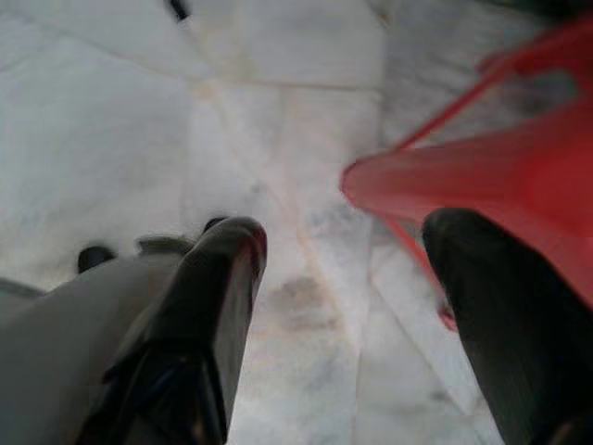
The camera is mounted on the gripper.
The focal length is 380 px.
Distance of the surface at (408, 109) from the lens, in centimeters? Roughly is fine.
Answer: About 62 centimeters from the camera.
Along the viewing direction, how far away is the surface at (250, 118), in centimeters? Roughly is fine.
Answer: Approximately 62 centimeters.
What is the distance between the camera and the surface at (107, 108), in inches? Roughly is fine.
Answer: It's about 24 inches away.
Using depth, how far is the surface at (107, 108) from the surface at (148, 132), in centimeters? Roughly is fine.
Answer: Straight line: 8 centimeters.
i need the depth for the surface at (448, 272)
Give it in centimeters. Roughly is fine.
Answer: Roughly 9 centimeters from the viewpoint.
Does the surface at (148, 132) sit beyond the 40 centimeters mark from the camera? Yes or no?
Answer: yes
